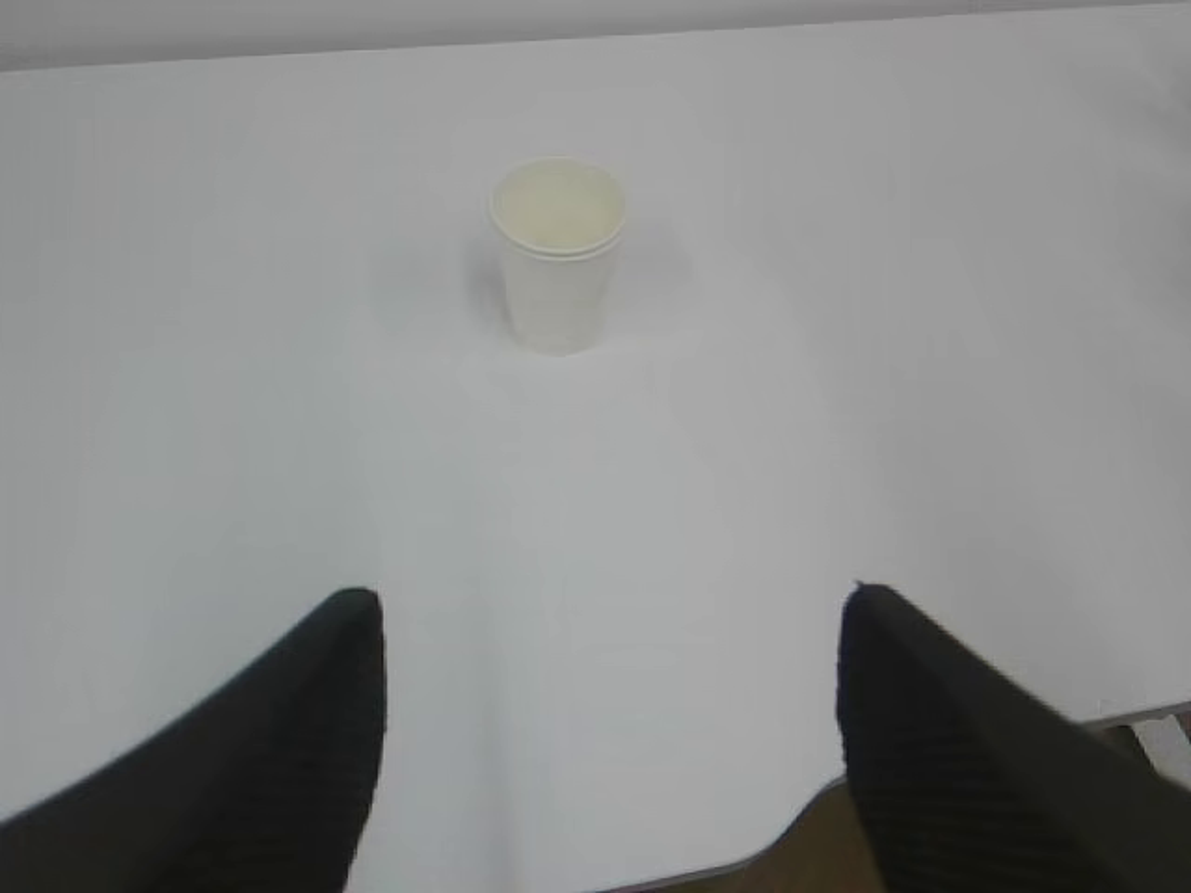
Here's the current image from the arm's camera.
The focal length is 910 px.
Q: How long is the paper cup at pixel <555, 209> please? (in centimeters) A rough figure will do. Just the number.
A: 10
